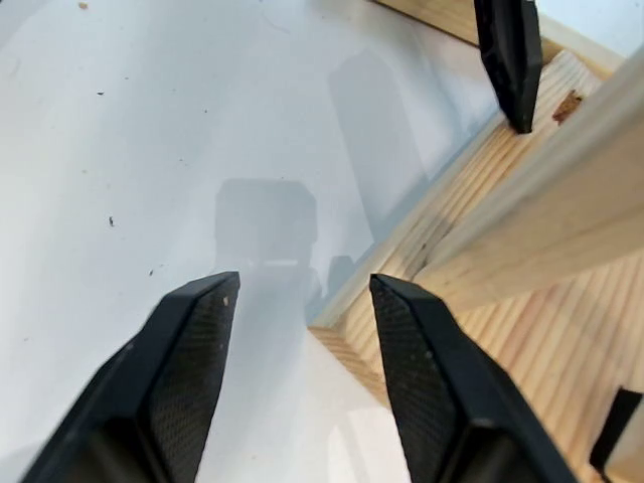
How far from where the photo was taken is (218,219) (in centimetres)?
12.7

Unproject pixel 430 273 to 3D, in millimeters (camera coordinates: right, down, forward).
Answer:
(43, 5, 116)

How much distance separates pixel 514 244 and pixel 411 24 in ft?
0.65

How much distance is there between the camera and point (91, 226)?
4.54 inches

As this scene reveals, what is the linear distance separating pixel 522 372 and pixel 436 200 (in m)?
0.08

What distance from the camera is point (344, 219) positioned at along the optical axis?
14.3cm

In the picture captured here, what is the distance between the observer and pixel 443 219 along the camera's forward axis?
0.13 meters

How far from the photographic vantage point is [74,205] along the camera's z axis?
0.12m

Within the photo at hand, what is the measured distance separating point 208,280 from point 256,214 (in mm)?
51

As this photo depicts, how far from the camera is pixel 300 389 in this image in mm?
115

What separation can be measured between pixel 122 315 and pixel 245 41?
0.15 metres

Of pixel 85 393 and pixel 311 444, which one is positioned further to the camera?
pixel 311 444

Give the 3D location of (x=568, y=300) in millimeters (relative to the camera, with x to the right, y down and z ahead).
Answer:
(115, 19, 141)

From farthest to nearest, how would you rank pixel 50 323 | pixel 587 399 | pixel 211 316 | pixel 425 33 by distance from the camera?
pixel 425 33, pixel 587 399, pixel 50 323, pixel 211 316

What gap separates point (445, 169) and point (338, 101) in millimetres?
71

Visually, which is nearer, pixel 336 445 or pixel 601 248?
pixel 601 248

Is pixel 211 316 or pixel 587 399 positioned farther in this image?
pixel 587 399

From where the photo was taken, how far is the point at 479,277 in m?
0.10

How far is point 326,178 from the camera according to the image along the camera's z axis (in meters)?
0.15

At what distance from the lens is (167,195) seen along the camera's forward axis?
12.5 centimetres

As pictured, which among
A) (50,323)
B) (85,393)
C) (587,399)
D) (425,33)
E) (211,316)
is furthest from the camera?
(425,33)

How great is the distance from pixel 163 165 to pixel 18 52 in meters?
0.08

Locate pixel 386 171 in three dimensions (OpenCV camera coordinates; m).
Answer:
(0.037, -0.046, 0.160)
